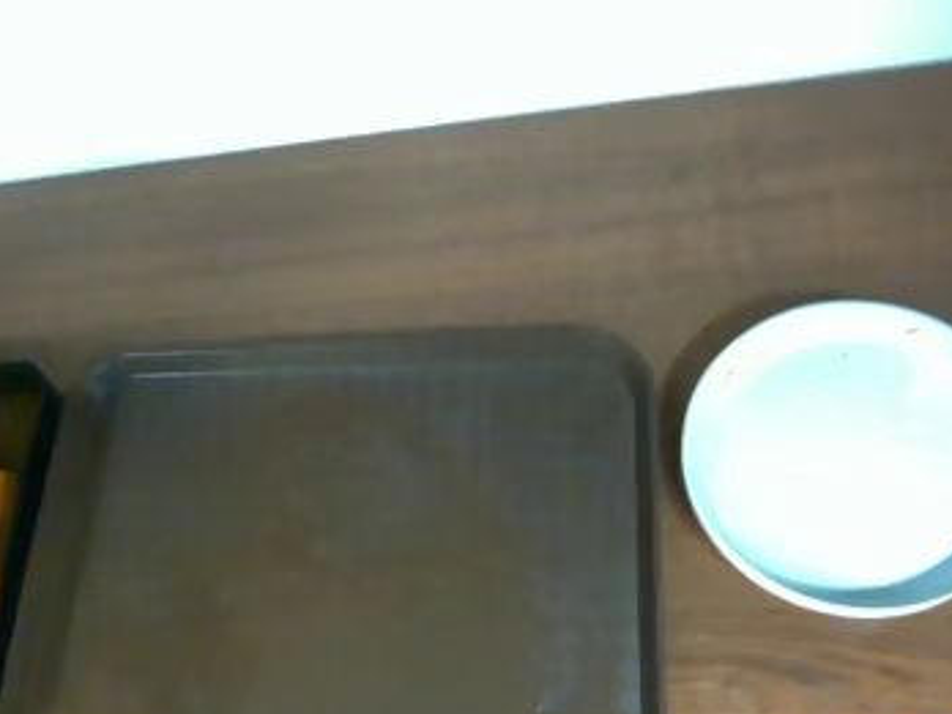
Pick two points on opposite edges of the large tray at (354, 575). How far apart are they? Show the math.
True size ~ 37.6 cm
Opposite edges: (80, 574), (652, 574)
Size in pixels = 652 - 80 = 572 px
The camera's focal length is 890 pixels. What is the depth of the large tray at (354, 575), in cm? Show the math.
Depth = focal length * true size / size in pixels = 890 * 37.6 / 572 = 58.5 cm
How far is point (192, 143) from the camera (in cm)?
71.5
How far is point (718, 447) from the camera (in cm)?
53.7
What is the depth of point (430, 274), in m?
0.640
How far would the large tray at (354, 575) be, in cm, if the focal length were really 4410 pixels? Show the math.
Depth = focal length * true size / size in pixels = 4410 * 37.6 / 572 = 289.9 cm
